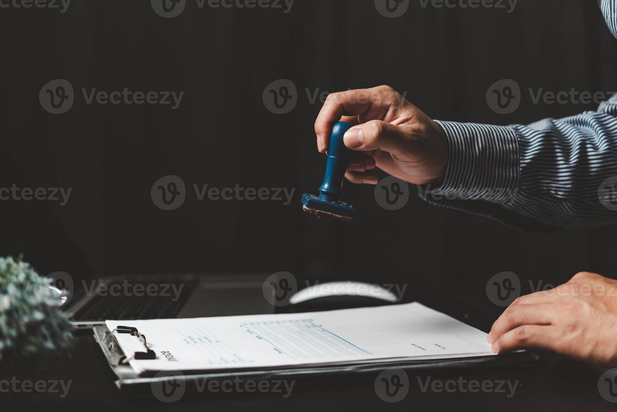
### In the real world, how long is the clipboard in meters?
0.291 metres

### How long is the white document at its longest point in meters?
0.283 metres

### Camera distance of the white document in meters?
0.615 metres

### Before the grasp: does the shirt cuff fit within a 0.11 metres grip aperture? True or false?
True

